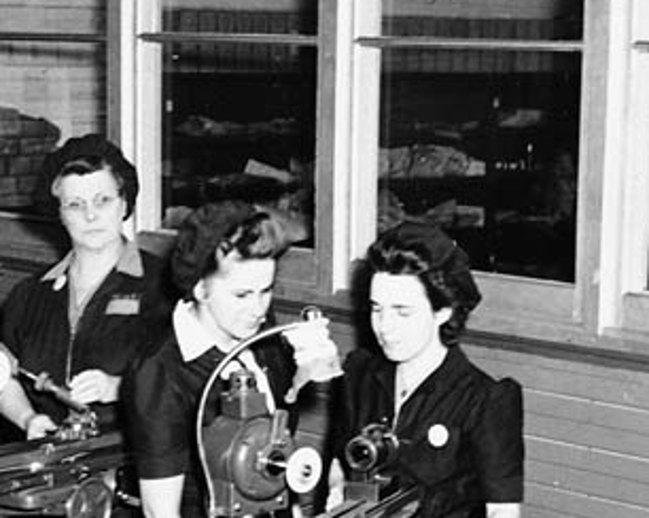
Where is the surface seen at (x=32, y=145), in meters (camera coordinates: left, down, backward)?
(1.00, -0.39, -7.04)

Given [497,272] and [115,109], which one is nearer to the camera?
[497,272]

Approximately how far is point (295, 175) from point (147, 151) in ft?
1.97

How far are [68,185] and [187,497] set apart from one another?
3.46 feet

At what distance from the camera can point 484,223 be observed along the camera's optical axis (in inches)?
218

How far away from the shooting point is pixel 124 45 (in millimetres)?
6351

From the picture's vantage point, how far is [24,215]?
6.89m

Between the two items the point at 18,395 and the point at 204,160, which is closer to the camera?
the point at 18,395

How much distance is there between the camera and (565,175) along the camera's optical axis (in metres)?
5.30

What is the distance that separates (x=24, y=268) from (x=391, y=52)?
165cm

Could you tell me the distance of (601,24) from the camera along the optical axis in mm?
5049

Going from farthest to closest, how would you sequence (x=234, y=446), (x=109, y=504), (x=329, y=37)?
(x=329, y=37)
(x=109, y=504)
(x=234, y=446)

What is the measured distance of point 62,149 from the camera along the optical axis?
5321 millimetres

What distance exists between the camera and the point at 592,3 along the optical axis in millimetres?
5068

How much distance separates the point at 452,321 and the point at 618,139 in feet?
2.65

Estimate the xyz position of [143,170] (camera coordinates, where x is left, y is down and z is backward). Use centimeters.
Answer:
(56, -27, -637)

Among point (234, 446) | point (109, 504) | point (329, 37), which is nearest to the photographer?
point (234, 446)

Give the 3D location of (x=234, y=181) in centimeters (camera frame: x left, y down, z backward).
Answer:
(27, -23, -619)

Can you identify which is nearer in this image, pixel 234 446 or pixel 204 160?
pixel 234 446

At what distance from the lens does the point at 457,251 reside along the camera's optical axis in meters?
4.43

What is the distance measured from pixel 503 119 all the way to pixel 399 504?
5.31 feet

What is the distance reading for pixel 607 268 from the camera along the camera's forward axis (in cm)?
507

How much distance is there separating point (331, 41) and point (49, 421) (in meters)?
1.36
